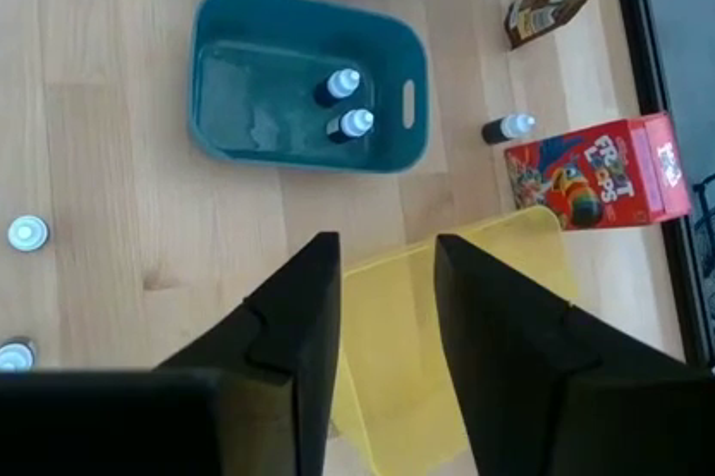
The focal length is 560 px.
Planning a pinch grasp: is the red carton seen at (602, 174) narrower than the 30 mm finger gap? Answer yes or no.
No
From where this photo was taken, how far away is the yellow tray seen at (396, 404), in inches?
15.6
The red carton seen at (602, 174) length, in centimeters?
12.1
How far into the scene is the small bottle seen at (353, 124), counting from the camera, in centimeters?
37.1
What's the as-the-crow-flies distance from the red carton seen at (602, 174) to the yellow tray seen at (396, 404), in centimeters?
21.8
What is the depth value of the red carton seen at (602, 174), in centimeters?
38.7
